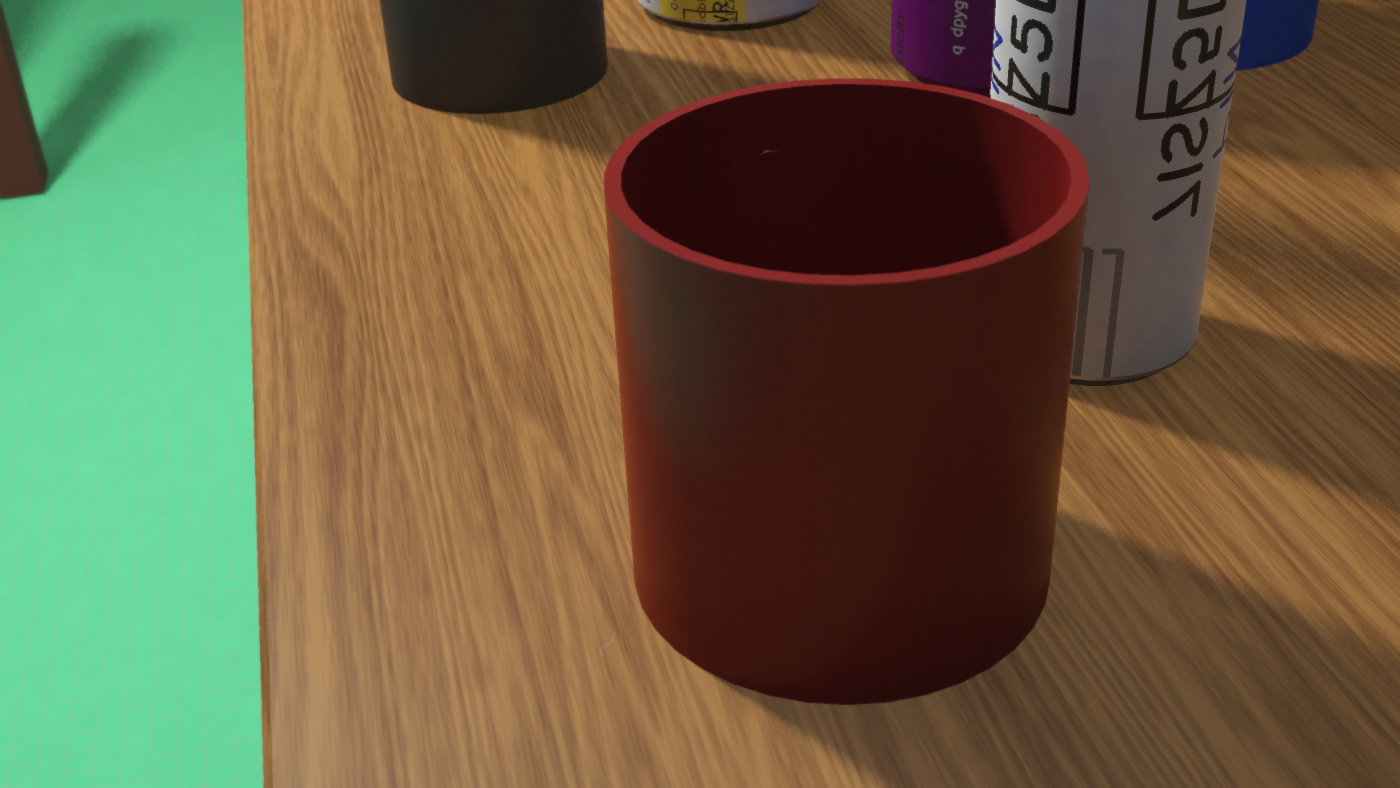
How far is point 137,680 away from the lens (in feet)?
4.173

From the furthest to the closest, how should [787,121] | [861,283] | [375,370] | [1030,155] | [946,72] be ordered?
[946,72]
[375,370]
[787,121]
[1030,155]
[861,283]

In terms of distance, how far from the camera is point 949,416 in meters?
0.265

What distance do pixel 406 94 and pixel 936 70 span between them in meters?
0.178

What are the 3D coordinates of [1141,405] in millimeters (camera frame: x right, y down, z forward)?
(103, 3, 376)

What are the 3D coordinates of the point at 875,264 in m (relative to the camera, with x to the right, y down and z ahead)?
(0.037, -0.027, 0.338)

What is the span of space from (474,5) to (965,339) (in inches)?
12.07

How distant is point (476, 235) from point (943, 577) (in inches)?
8.76

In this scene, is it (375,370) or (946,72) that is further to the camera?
(946,72)

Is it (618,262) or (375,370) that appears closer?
(618,262)

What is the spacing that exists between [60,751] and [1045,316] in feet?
3.670

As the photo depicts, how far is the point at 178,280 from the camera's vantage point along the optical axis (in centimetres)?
183.7

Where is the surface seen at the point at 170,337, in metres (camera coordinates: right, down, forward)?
(-0.566, -0.060, 1.727)

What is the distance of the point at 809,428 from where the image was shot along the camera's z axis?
26.4 cm

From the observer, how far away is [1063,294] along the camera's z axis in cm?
27.2

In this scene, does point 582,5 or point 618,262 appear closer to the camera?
point 618,262

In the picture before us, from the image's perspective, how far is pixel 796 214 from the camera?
332mm

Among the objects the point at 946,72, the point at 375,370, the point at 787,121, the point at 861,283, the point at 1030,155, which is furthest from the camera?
the point at 946,72

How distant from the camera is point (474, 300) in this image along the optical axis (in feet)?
1.413

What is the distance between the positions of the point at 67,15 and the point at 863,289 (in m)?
2.670

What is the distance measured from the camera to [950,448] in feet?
0.883

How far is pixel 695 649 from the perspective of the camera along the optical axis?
0.305 m

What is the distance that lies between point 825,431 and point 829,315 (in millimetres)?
22
